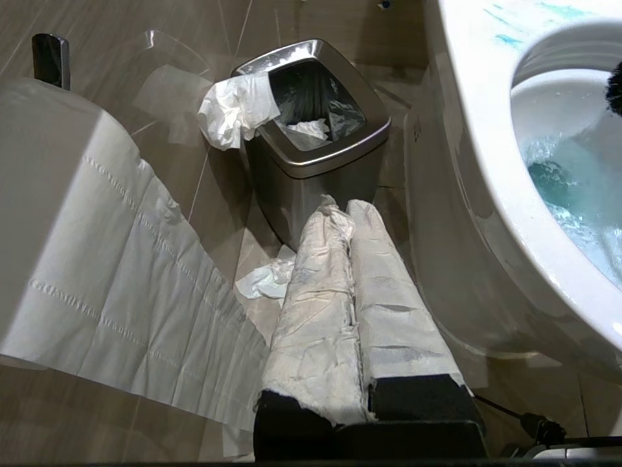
What's the camera depth reading for point [157, 438]? No need to be exact. Use a full sentence. Answer: From the viewpoint of this photo, point [157, 438] is 467 millimetres away.
Say how far point [479, 69] is from point [21, 447]. No need to be exact. Use a full sentence. Answer: As the crow flies, point [479, 69] to point [21, 447] is 523 millimetres.
Which lies at a shorter distance from the camera: point [21, 447] or point [66, 144]? Use a full sentence. Answer: When point [21, 447] and point [66, 144] are compared by distance to the camera, the closer is point [66, 144].
How far is point [157, 438] located from point [471, 298]? No need to be exact. Use a full sentence. Answer: Between point [157, 438] and point [471, 298], the distance is 506 millimetres.
Is point [89, 172] or point [471, 298] the nearer one? Use a full sentence. Answer: Comparing how far point [89, 172] and point [471, 298] are from the camera, the nearer is point [89, 172].
Say which is more distant from the camera: point [479, 69] or point [232, 96]. Use a full sentence. Answer: Measured from the camera, the farther of point [479, 69] and point [232, 96] is point [232, 96].
Report the point-to-point distance between point [232, 96] and point [66, 144]. No need to be exact. Use a full sentence. Answer: The direct distance between point [232, 96] and point [66, 144] works out to 438 millimetres.
